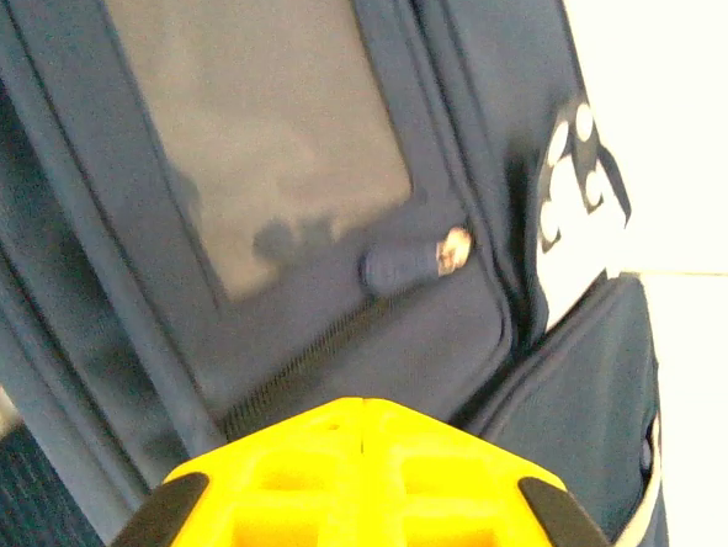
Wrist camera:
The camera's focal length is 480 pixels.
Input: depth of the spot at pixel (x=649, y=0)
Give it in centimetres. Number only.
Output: 37.0
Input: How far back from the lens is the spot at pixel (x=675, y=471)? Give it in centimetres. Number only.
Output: 62.7
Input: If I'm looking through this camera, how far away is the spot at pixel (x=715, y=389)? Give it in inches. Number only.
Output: 25.3
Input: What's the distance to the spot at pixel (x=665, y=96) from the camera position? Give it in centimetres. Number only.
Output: 44.8
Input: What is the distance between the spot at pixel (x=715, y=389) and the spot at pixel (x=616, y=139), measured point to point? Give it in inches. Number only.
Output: 14.9
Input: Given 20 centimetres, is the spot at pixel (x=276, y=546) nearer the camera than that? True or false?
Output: True
